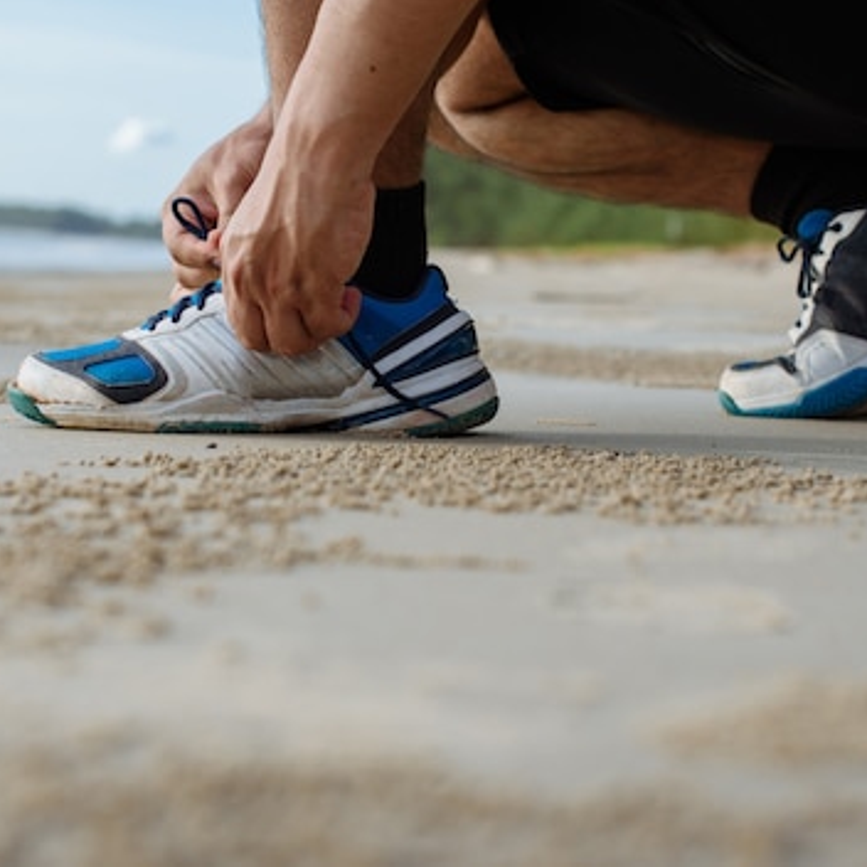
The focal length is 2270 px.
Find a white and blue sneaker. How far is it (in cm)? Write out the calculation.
Pixel: (269, 390)
Edge pixels: (8, 390), (486, 370)
Apparent size = √((486 - 8)² + (390 - 370)²) = 478 px
Real size ≈ 29.4 cm
Depth = focal length × real size / apparent size = 2270 × 29.4 / 478 = 139.6 cm
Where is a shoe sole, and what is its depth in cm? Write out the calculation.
Pixel: (277, 424)
Edge pixels: (16, 410), (493, 415)
Apparent size = √((493 - 16)² + (415 - 410)²) = 477 px
Real size ≈ 29.6 cm
Depth = focal length × real size / apparent size = 2270 × 29.6 / 477 = 140.9 cm
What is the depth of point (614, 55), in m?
1.54
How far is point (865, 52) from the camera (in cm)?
146.2
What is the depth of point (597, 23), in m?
1.51
